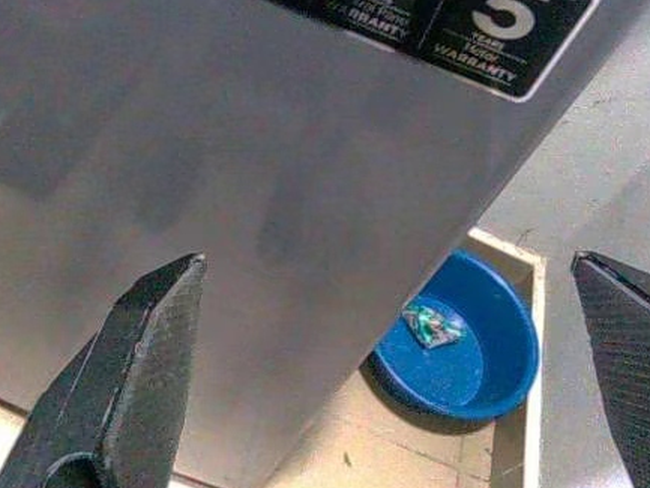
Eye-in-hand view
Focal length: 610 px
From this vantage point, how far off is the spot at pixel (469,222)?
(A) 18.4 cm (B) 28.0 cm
B
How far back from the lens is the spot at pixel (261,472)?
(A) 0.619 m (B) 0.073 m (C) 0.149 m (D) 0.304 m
A
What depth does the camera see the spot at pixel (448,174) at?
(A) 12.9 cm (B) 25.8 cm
B
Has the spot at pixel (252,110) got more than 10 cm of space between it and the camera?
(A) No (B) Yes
B
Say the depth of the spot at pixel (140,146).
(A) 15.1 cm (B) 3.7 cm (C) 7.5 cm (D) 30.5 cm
D
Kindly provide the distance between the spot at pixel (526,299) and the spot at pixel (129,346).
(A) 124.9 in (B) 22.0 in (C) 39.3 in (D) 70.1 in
C
